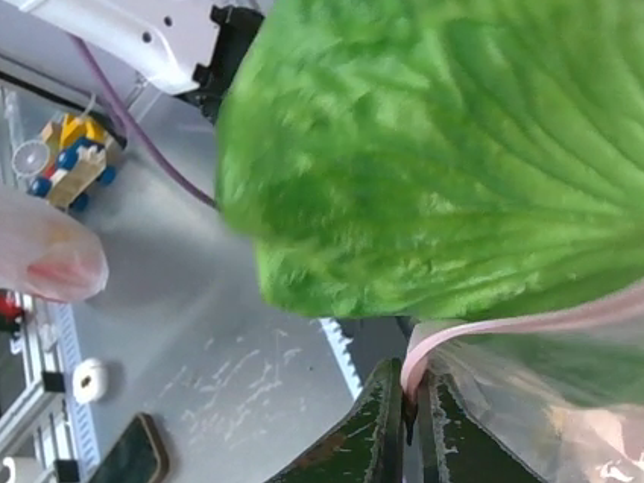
The distance between the lens and pixel <205, 280> is 27.5 inches.
Between pixel <228, 281> and pixel <178, 31>, the one closer to the camera is pixel <178, 31>.
In camera coordinates, pixel <568, 213> has a depth of 5.0 inches.
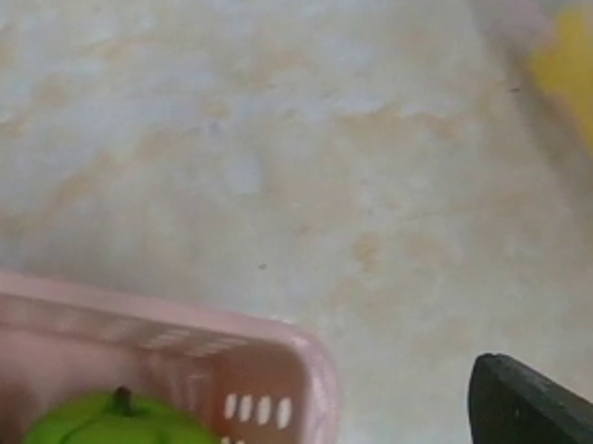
The distance between the lens and pixel <474, 244> is 14.2 inches.
Between the pink basket located at <257, 428> and pixel <36, 34>, the one closer to the camera is the pink basket located at <257, 428>.
In camera coordinates, pixel <387, 246> has a depth of 13.7 inches.
